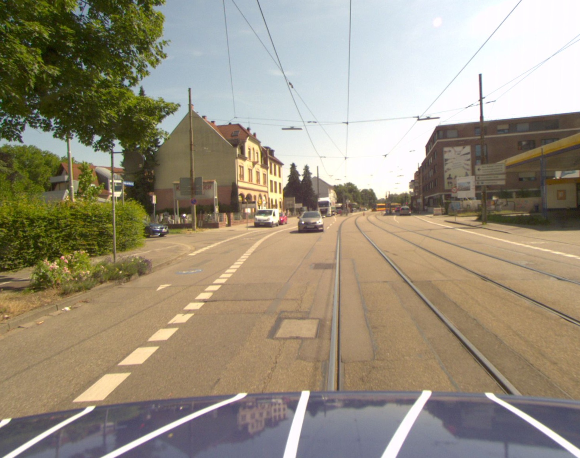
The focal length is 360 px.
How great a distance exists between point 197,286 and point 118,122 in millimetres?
4192

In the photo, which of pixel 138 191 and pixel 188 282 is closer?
pixel 188 282

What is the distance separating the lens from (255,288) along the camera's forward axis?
25.6ft

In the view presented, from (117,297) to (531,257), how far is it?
11031 millimetres

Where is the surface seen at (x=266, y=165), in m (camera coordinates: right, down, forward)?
(-3.94, -11.14, 62.27)

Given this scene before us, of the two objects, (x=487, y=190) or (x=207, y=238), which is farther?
(x=487, y=190)

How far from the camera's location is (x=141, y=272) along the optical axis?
31.8ft

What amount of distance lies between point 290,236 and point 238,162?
29470mm

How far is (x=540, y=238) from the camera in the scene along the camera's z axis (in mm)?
15945

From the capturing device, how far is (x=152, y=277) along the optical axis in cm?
1008

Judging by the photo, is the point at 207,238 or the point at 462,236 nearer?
the point at 462,236

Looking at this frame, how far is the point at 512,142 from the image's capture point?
64.7m

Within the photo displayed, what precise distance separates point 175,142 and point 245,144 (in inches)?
386

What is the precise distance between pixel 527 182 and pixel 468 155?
1155cm

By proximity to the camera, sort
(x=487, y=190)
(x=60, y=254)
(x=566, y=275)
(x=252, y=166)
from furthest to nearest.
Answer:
(x=487, y=190) > (x=252, y=166) > (x=60, y=254) > (x=566, y=275)

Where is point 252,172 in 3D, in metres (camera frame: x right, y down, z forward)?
(-5.65, -8.89, 56.02)

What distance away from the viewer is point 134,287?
8806 mm

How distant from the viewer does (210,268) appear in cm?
1114

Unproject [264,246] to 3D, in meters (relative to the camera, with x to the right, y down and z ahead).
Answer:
(-1.15, 0.77, 16.64)

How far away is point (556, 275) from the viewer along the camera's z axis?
7913mm

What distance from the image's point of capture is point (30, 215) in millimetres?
10840

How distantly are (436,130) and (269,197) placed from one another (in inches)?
1482

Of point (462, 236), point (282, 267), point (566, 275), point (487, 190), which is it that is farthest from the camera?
point (487, 190)
